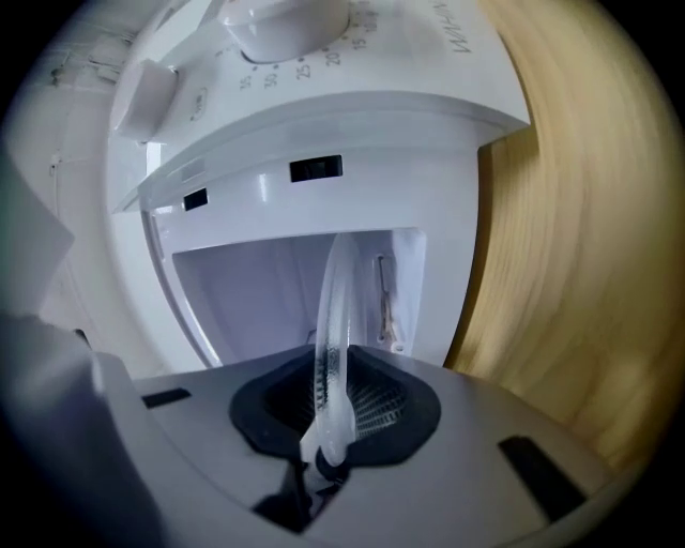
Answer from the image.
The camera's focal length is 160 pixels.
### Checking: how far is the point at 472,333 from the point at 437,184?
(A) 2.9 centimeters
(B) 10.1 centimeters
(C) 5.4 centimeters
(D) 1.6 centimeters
(B)

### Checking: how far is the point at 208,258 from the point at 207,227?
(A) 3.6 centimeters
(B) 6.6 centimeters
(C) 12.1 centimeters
(B)

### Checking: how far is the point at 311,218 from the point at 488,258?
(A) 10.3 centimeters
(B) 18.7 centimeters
(A)

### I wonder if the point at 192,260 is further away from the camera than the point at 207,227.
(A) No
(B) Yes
(B)

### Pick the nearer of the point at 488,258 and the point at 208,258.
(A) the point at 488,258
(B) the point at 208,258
(A)

